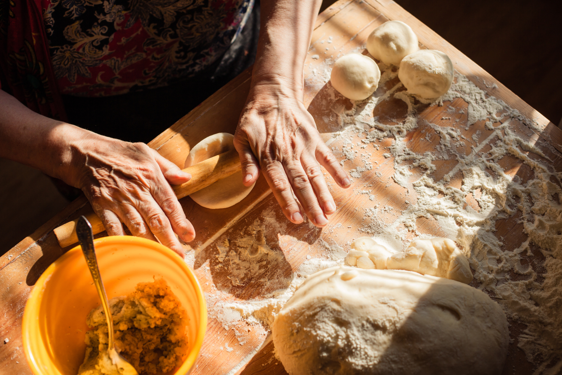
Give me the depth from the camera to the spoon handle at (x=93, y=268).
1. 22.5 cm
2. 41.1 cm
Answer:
2. 41.1 cm
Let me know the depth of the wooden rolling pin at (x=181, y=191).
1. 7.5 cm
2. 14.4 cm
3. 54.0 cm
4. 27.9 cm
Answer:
3. 54.0 cm
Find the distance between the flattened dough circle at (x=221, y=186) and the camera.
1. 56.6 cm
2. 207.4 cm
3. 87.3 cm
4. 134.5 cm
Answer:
1. 56.6 cm
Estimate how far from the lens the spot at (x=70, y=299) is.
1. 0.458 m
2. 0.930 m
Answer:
1. 0.458 m
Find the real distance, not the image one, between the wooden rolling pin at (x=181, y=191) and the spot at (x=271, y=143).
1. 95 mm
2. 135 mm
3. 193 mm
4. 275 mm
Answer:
2. 135 mm
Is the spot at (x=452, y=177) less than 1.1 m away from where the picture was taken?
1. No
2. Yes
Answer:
2. Yes
